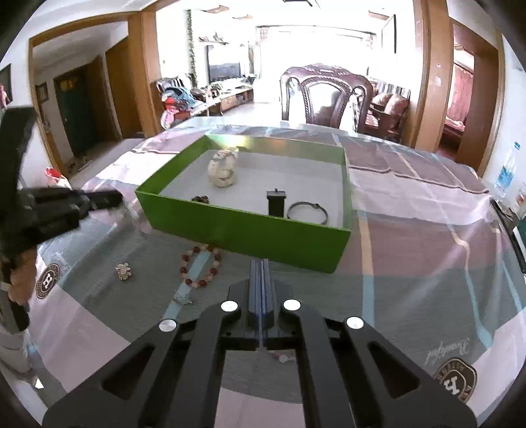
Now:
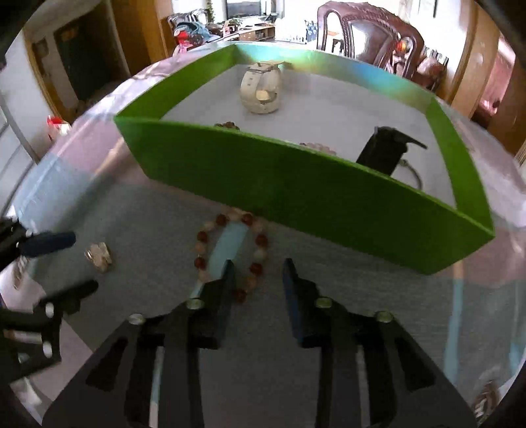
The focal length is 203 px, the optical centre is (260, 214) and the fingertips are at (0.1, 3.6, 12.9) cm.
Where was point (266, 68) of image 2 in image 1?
[223, 156]
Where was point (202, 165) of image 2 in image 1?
[184, 218]
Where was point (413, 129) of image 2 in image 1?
[332, 180]
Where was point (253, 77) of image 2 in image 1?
[215, 164]
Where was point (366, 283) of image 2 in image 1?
[286, 280]
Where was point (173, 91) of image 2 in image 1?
[167, 174]
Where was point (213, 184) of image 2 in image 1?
[191, 229]
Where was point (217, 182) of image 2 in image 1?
[192, 228]
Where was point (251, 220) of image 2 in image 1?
[212, 248]
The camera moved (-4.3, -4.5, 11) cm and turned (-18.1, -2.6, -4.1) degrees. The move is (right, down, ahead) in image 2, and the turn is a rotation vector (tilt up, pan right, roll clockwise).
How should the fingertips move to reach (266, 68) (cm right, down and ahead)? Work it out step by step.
Same point in image 1: (223, 156)
Lens distortion: too large to triangulate
Estimated depth ≈ 17.2 cm
Right of the camera ≈ 0.7 cm
Down from the camera ≈ -15.2 cm
From the fingertips = (right, down, depth) − fingertips = (0.7, -15.2, 17.2) − (0.1, 3.6, 12.9) = (0.6, -18.8, 4.3) cm
Would the fingertips close on that exact spot? no
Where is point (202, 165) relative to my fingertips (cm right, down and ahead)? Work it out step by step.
Same point in image 1: (184, 218)
Lens distortion: too large to triangulate
Estimated depth ≈ 12.0 cm
Right of the camera ≈ -3.6 cm
Down from the camera ≈ -3.1 cm
From the fingertips = (right, down, depth) − fingertips = (-3.6, -3.1, 12.0) − (0.1, 3.6, 12.9) = (-3.7, -6.7, -0.9) cm
Would the fingertips close on that exact spot? no
